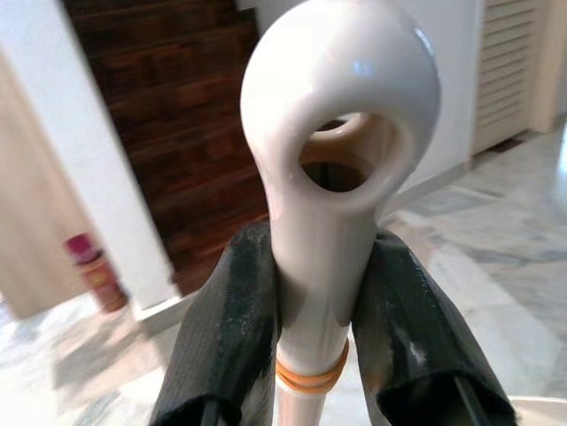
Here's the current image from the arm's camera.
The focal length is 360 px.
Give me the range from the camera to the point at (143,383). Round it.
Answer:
37 in
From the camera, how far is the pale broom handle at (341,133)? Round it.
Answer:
3 in
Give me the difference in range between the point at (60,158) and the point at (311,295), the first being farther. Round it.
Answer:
30 in
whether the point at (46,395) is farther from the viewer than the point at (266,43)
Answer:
Yep
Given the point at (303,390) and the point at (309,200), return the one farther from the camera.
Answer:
The point at (303,390)
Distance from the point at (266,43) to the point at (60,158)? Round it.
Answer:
37 in
